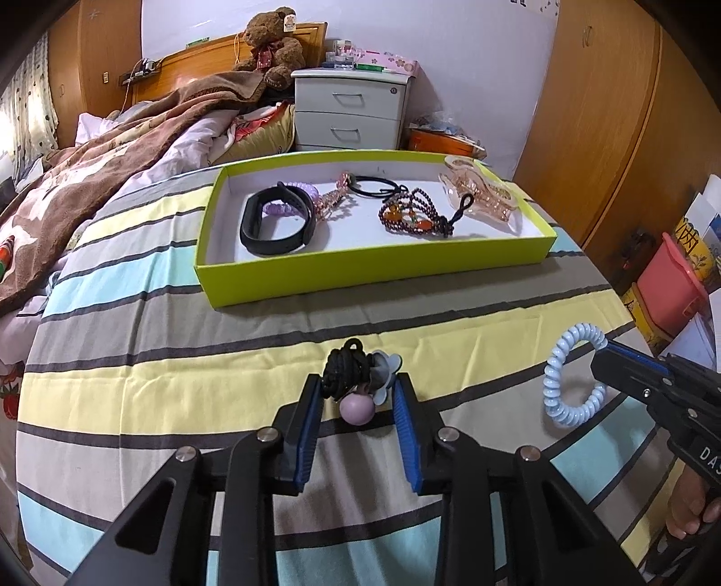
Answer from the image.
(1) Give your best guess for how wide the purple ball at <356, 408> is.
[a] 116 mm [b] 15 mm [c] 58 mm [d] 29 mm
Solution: [b] 15 mm
